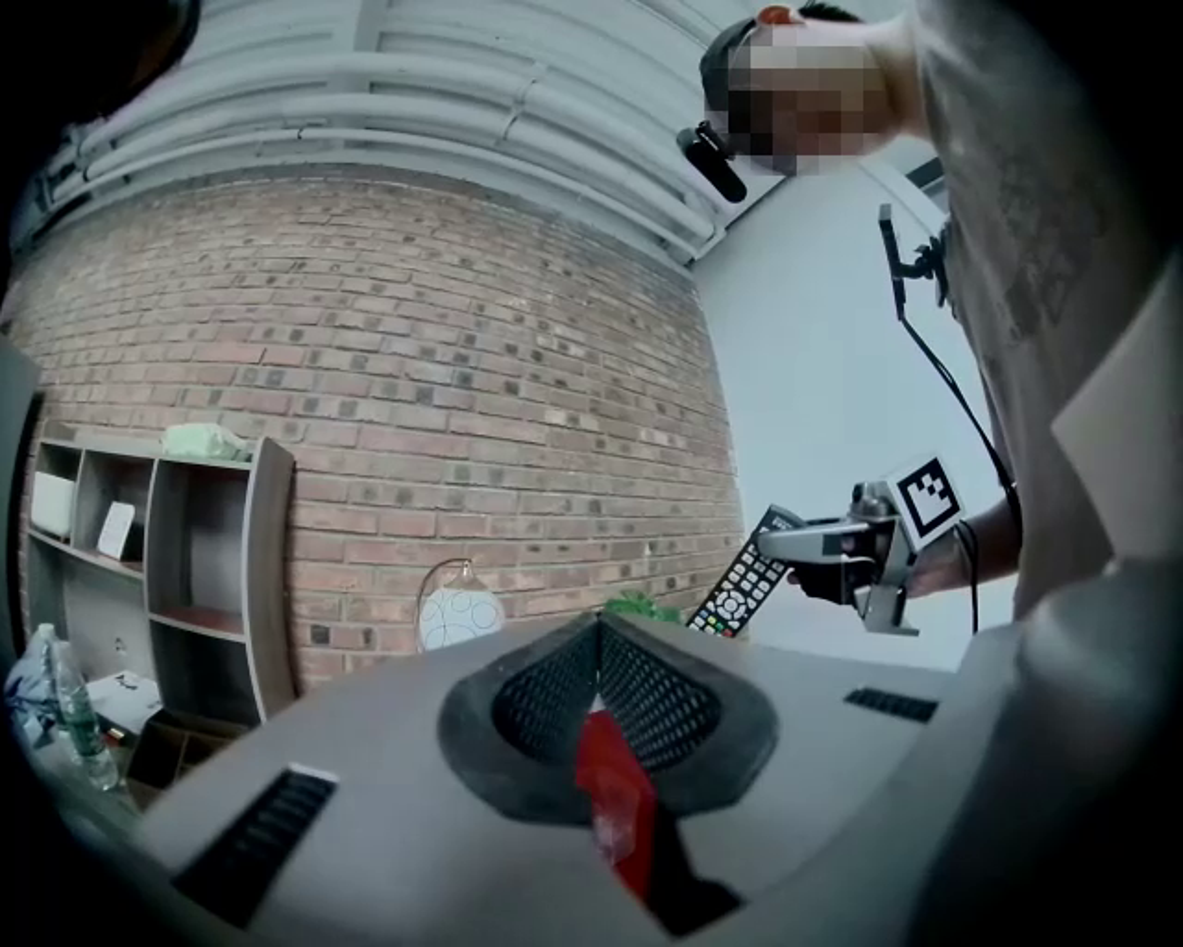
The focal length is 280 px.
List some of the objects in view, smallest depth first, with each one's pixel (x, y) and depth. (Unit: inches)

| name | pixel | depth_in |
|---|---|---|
| white round lamp | [463, 609] | 13.9 |
| green plant | [633, 602] | 23.2 |

